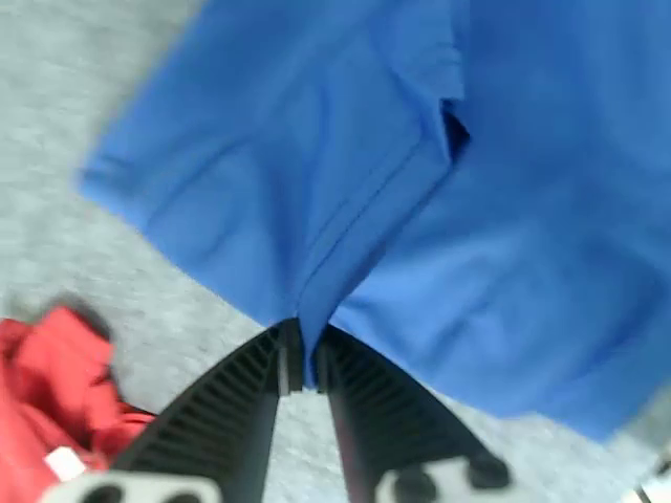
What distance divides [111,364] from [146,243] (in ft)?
0.240

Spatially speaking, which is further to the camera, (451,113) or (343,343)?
(451,113)

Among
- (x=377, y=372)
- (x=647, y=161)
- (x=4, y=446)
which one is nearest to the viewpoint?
(x=377, y=372)

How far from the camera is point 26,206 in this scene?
23.3 cm

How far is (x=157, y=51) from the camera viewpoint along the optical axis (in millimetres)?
202

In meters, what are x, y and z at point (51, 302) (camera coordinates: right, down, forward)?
(-0.147, 0.026, 0.248)

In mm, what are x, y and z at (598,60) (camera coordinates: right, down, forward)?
(95, -69, 171)

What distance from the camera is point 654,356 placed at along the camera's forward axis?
0.196 meters

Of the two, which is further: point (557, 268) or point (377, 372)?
point (557, 268)

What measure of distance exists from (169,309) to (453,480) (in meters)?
0.195

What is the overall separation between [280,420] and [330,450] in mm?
32

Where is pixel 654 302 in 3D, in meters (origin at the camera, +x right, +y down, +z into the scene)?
(0.129, 0.020, 0.190)

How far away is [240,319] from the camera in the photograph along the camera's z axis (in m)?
0.237

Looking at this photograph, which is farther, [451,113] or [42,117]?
[42,117]

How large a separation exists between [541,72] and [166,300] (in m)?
0.195

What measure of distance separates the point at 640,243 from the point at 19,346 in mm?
287

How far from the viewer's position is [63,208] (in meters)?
0.231

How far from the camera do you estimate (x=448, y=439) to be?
0.280 ft

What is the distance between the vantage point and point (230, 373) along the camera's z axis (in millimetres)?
108

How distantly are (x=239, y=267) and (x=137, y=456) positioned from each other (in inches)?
4.95

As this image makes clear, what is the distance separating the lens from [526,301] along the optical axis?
0.194m

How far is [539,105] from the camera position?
17.8 cm

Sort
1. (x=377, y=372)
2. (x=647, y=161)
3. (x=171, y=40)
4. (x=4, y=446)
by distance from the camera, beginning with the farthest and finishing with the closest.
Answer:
(x=4, y=446)
(x=171, y=40)
(x=647, y=161)
(x=377, y=372)
